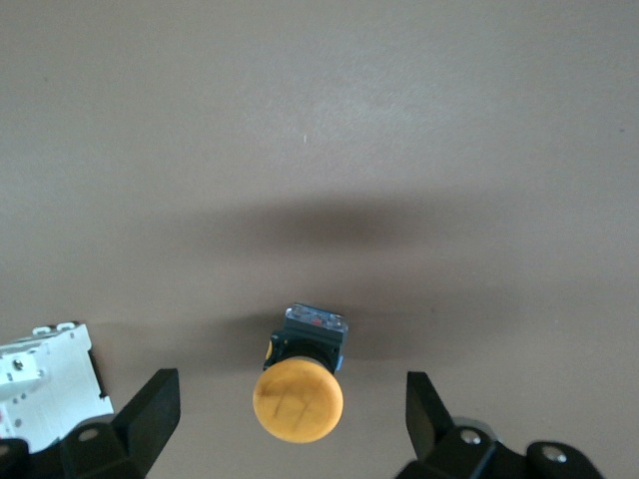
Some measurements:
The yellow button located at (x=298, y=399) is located 0.8 cm from the end effector's fingertips.
